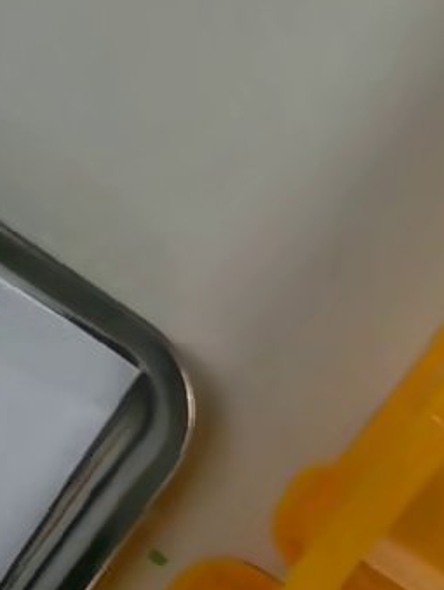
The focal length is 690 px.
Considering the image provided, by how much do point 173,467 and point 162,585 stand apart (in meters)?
0.074

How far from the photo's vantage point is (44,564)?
0.264 m

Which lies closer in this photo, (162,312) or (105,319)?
(105,319)

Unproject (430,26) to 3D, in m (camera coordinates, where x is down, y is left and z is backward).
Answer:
(-0.095, -0.074, -0.255)

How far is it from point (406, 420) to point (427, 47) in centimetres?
13.5

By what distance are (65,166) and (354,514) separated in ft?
0.517

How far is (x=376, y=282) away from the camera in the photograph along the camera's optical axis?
266 mm

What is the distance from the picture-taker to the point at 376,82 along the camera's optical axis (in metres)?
0.256

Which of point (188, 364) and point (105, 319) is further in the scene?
point (188, 364)

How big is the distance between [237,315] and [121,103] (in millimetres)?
89

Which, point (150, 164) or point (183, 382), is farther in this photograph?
point (150, 164)

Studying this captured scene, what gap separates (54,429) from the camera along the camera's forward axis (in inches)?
10.36

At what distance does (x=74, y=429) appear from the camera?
0.263 metres

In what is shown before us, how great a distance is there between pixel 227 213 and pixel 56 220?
0.209 ft

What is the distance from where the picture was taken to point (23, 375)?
260 millimetres

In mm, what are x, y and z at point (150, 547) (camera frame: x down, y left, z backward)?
(104, 29, -276)

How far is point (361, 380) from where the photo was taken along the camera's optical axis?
27.1 centimetres

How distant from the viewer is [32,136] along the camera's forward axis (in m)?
0.252

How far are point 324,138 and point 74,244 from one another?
0.330 feet

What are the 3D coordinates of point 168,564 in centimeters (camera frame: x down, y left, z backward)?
(11.2, 2.2, -27.7)

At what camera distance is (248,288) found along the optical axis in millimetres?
264
